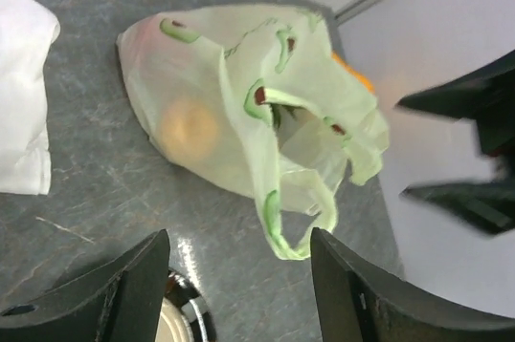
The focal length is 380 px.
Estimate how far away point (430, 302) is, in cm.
8.0
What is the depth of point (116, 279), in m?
0.094
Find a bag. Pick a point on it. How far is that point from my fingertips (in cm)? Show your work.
Where the fingertips would meet: pixel (238, 237), depth ~ 14.9 cm
Bag: pixel (240, 93), depth ~ 38.0 cm
Forward = object depth - fingertip depth = 38.0 - 14.9 = 23.1 cm
Right of the fingertips ~ -0.1 cm
Down from the fingertips ~ -11.7 cm
Total distance = sqrt(forward**2 + right**2 + down**2) = sqrt(23.1**2 + (-0.1)**2 + (-11.7)**2) = 25.9 cm
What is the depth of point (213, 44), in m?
0.414
